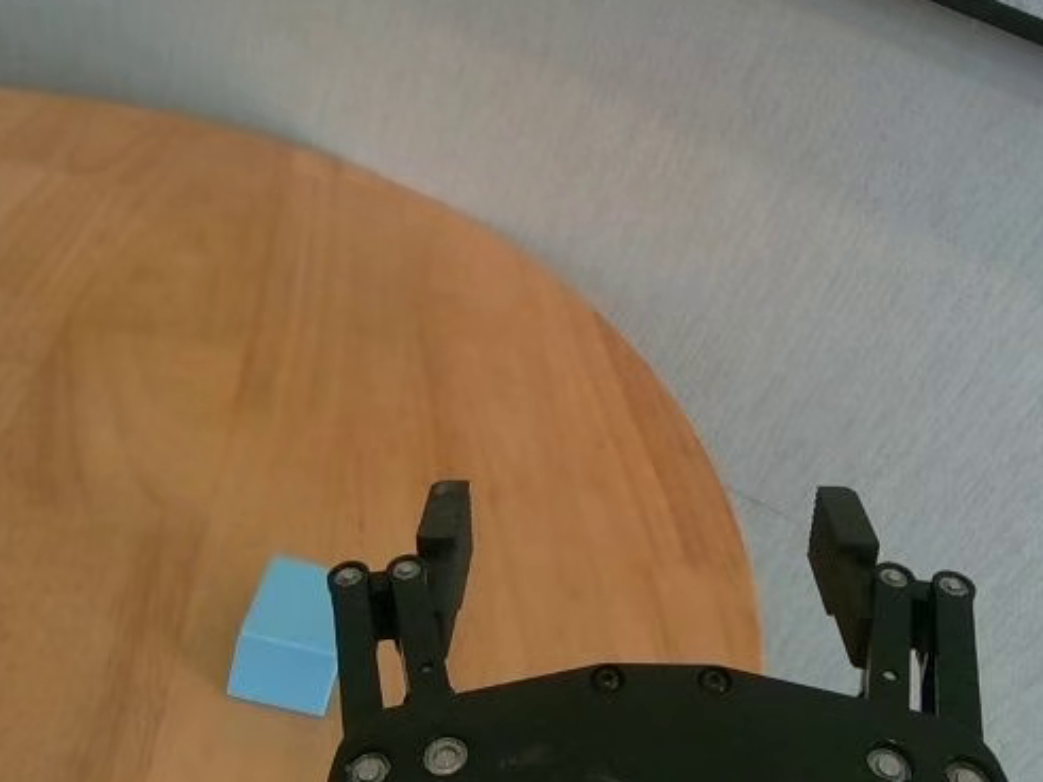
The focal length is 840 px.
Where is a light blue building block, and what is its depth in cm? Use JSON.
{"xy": [283, 666], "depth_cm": 24.4}
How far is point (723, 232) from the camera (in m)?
0.539
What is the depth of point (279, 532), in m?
0.307
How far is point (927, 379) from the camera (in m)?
0.538
